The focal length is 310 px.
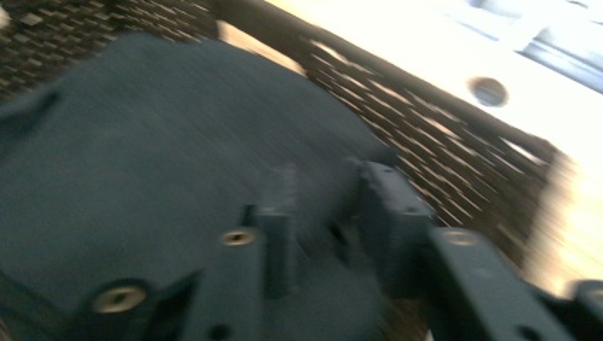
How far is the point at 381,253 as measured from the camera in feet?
0.269

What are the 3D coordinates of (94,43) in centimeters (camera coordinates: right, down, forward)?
(-24.2, -14.9, 36.0)

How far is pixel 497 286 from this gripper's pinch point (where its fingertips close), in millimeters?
65

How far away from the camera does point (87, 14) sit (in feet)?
1.147

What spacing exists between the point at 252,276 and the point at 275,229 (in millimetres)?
20

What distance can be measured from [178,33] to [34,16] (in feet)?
0.470

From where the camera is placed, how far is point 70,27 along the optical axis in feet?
1.128

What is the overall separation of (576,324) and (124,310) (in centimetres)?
8.1

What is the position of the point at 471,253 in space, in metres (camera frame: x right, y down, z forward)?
(0.035, 0.017, 0.064)

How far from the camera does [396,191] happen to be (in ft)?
0.284

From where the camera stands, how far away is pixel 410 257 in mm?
77

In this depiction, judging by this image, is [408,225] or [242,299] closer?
[242,299]

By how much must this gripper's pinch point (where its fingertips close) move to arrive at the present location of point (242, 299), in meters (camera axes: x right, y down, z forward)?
(-0.019, 0.015, -0.060)

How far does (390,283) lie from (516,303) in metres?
0.032

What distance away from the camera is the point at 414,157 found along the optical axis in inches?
10.77

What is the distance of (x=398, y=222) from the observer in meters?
0.075

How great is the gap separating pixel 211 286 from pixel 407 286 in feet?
0.163

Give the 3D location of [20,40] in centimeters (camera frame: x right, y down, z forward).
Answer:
(-29.6, -13.7, 32.6)

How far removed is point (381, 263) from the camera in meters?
0.082

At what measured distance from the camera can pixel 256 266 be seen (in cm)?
6.1
